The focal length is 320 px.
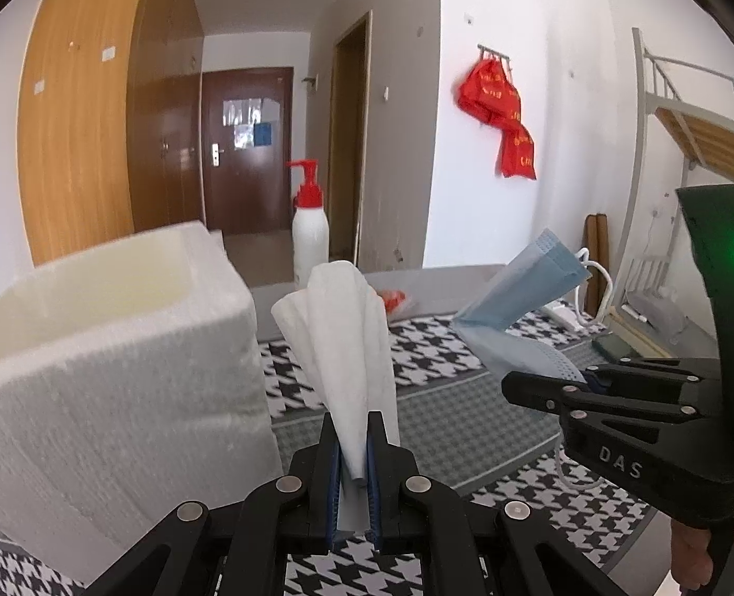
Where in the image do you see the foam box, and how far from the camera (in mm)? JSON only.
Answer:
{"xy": [103, 372], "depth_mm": 70}

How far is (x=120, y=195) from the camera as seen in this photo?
3.153 ft

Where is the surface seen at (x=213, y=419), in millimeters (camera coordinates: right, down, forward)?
(-56, 43, 102)

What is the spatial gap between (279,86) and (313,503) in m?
3.948

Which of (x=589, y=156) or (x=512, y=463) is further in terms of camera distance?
(x=589, y=156)

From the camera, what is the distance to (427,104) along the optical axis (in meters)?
1.255

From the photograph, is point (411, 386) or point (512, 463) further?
point (411, 386)

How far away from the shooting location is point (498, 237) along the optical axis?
5.262 ft

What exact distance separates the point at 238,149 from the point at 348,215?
1613mm

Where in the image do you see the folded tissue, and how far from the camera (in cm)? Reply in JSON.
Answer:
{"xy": [344, 351], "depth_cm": 12.3}

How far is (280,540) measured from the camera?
0.184 ft

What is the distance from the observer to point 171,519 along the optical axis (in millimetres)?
52

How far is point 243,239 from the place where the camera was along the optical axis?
3379 millimetres

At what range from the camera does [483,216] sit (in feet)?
4.964

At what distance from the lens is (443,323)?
0.422 m

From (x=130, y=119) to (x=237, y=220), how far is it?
2.656m

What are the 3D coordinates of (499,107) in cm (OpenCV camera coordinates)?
(58.0, -84.9, 114.5)

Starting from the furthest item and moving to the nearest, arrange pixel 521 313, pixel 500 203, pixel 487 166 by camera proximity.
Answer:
pixel 500 203
pixel 487 166
pixel 521 313

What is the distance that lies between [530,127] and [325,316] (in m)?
1.785
